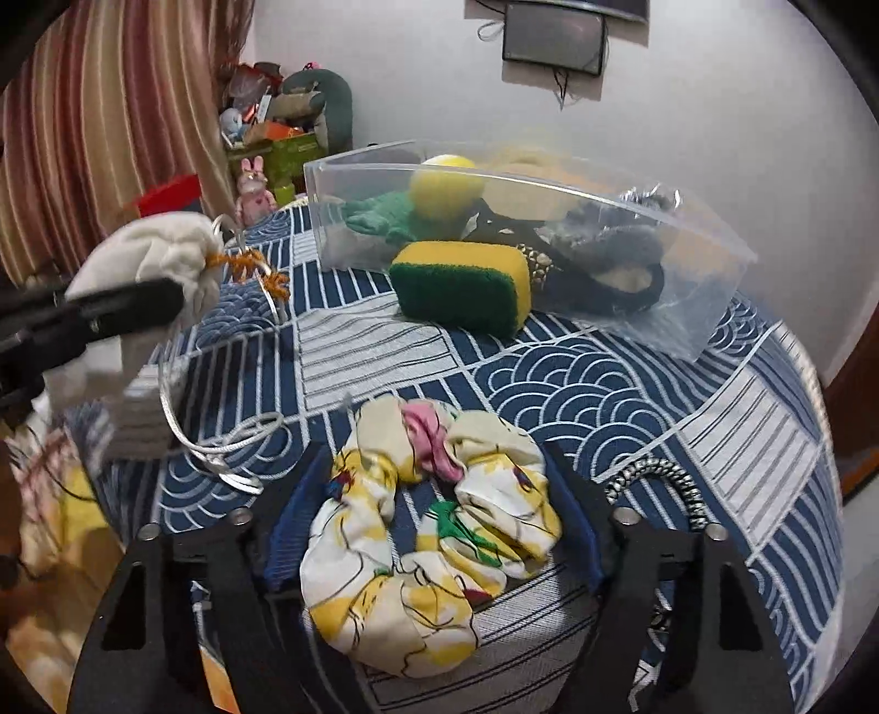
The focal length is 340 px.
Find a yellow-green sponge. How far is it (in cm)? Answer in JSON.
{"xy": [453, 283], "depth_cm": 15.0}
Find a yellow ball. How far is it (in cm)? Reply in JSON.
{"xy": [438, 194], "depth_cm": 15.5}
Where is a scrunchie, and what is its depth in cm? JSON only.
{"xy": [404, 620], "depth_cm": 6.1}
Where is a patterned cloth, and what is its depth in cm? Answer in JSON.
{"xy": [633, 400], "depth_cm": 13.1}
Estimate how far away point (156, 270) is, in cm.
9.1
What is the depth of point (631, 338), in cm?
15.9
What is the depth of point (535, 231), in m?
0.15
